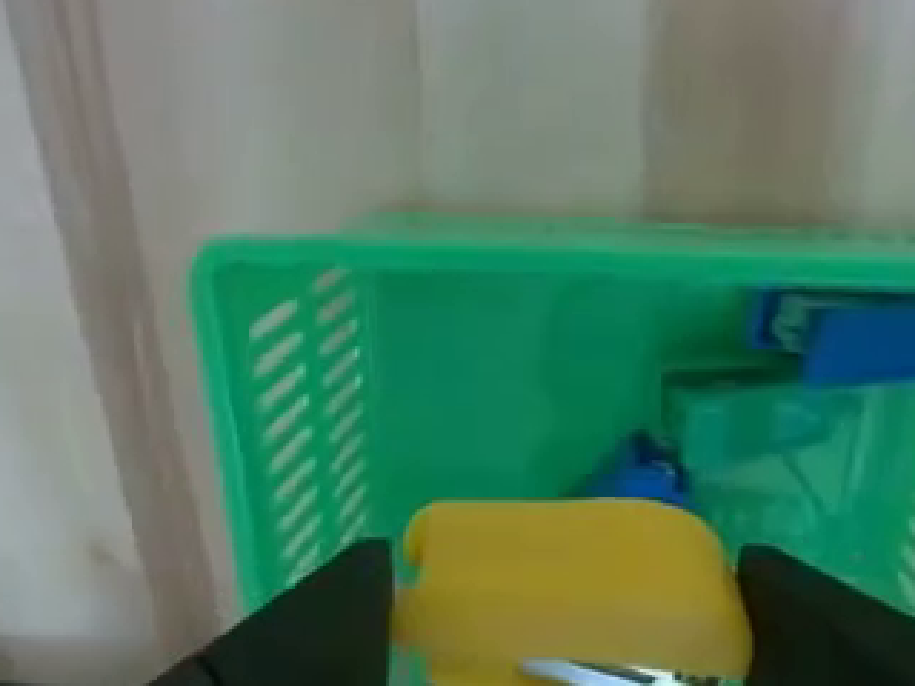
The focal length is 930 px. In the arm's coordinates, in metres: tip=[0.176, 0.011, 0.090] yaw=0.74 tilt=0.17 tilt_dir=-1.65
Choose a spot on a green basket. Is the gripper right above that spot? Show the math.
Green basket: at (436, 347)
Spot straight below the gripper: (567, 580)
Offset right in the image ≈ -0.033 m
Offset up in the image ≈ -0.014 m (measured parallel to the ground, though from here the point appears above the landing spot)
Image right, in the arm's axes = (cos(yaw), sin(yaw)) = (cos(0.74), sin(0.74)) = (0.738, 0.674)
Image up, in the arm's axes = (-sin(yaw), cos(yaw)) = (-0.674, 0.738)
Move = offset right × image right + offset up × image up = -0.033 × (0.738, 0.674) + (-0.014) × (-0.674, 0.738) = (-0.015, -0.033) m
New position = tip + move = (0.176, 0.011) + (-0.015, -0.033) = (0.161, -0.022) m
Length of the move = √((-0.015)² + (-0.033)²) = 0.036 m
Lined up (within 0.02 m)? 0.036 ≥ 0.02, so no
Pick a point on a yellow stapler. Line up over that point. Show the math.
Yellow stapler: at (570, 578)
Spot straight below the gripper: (567, 580)
Offset right in the image ≈ 0.000 m
Offset up in the image ≈ 0.011 m
Image right, in the arm's axes = (cos(yaw), sin(yaw)) = (cos(0.74), sin(0.74)) = (0.738, 0.674)
Image up, in the arm's axes = (-sin(yaw), cos(yaw)) = (-0.674, 0.738)
Move = offset right × image right + offset up × image up = 0.000 × (0.738, 0.674) + 0.011 × (-0.674, 0.738) = (-0.007, 0.008) m
New position = tip + move = (0.176, 0.011) + (-0.007, 0.008) = (0.169, 0.019) m
Length of the move = √((-0.007)² + 0.008²) = 0.011 m
Lined up before moving (within 0.02 m)? 0.011 < 0.02, so yes
